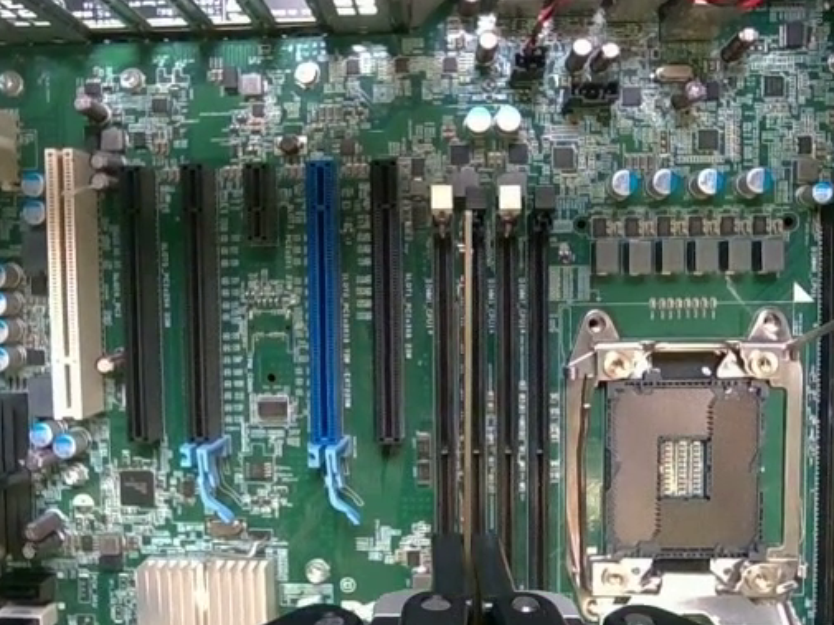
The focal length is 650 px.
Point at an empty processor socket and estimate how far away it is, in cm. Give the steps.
Position in the image: (686, 465)
Edge pixels: (685, 382), (685, 556)
Span in the image = 556 − 382 = 174 px
Real span ≈ 5.7 cm
Depth = focal length × real span / span in the image = 650 × 5.7 / 174 = 21.3 cm
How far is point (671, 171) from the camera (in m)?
0.20
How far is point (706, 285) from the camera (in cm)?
21.0
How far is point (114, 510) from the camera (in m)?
0.22
